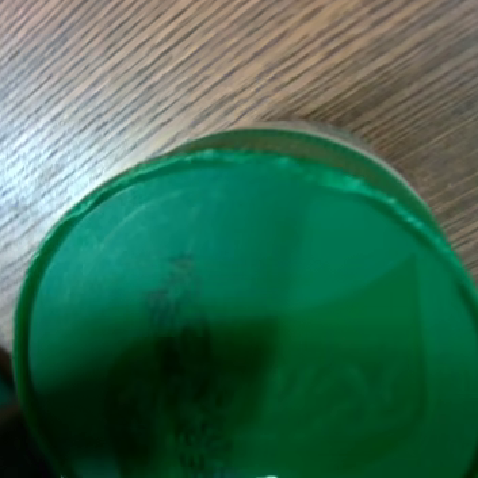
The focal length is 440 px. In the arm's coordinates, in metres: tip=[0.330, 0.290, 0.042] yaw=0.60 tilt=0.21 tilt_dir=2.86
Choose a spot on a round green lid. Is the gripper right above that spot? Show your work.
Round green lid: at (252, 302)
Going straight down, the gripper lands at: (272, 394)
Gap right in the image ≈ 0.000 m
Gap up in the image ≈ 0.032 m
Image right, in the arm's axes = (cos(yaw), sin(yaw)) = (cos(0.60), sin(0.60)) = (0.825, 0.565)
Image up, in the arm's axes = (-sin(yaw), cos(yaw)) = (-0.565, 0.825)
Move = gap right * image right + gap up * image up = 0.000 * (0.825, 0.565) + 0.032 * (-0.565, 0.825) = (-0.018, 0.026) m
Target = tip + move = (0.330, 0.290) + (-0.018, 0.026) = (0.312, 0.316) m
Distance to move = sqrt((-0.018)^2 + 0.026^2) = 0.032 m
Lined up (within 0.02 m)? 0.032 >= 0.02, so no
